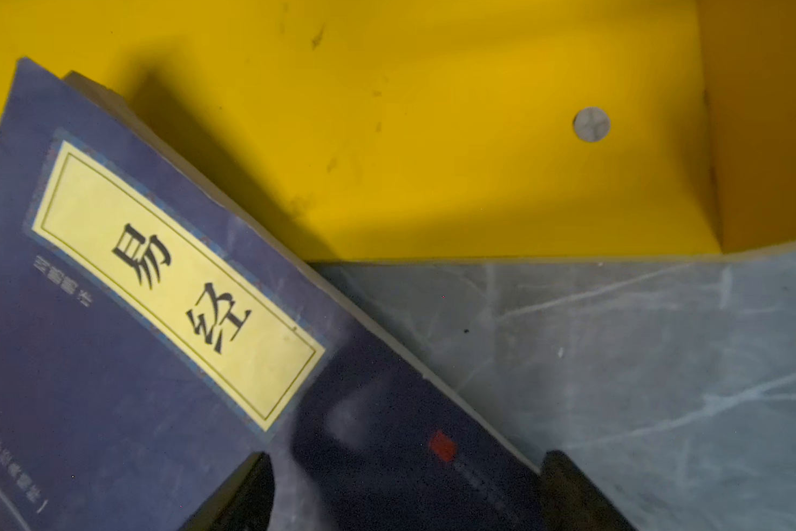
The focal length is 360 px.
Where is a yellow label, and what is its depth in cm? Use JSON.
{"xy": [98, 220], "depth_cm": 10.8}
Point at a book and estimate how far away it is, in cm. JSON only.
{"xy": [144, 348], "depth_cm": 10.9}
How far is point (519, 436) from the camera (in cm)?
10.8
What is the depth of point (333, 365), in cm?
10.0
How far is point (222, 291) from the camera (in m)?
0.10
